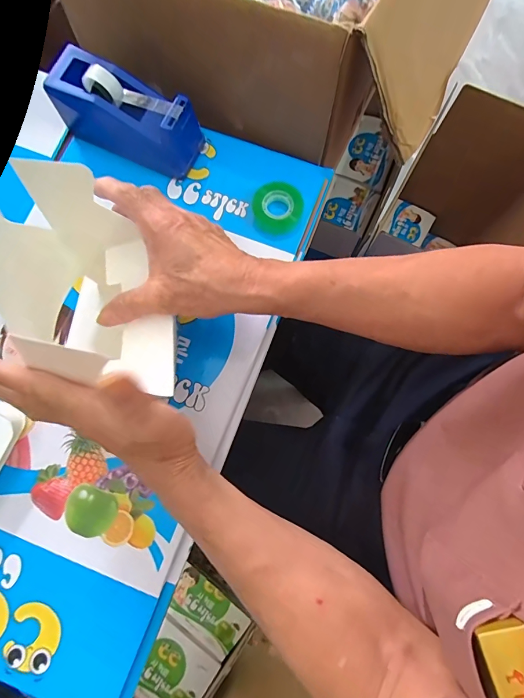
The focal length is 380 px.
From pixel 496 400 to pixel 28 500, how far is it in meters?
0.414

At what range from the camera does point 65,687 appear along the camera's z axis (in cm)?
33.6

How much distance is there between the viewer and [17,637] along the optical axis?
346 mm

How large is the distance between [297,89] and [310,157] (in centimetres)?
8.4

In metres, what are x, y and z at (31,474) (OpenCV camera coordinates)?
(-0.226, 0.123, 0.376)

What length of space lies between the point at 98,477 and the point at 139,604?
120 millimetres

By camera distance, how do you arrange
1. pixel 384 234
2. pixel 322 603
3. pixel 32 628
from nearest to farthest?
1. pixel 322 603
2. pixel 32 628
3. pixel 384 234

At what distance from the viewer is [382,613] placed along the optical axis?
0.925 feet

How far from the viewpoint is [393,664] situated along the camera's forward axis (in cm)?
25.8

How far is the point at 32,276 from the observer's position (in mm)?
332

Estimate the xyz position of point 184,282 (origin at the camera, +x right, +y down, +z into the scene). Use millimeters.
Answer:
(-59, -51, 291)

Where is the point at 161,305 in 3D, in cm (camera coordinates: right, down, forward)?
(-7.8, -3.4, 29.9)

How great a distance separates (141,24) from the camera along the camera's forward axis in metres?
0.390

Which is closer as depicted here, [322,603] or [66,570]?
[322,603]

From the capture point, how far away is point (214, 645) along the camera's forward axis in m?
0.569

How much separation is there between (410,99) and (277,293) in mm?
297

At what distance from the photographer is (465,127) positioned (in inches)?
28.15

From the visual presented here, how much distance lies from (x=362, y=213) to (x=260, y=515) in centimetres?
57.6

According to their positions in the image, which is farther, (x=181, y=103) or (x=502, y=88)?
(x=502, y=88)

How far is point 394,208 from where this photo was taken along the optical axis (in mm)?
930

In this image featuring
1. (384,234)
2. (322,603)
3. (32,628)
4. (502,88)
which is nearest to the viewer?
(322,603)

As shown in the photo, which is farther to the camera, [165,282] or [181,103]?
[181,103]

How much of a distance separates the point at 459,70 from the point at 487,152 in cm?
71.8
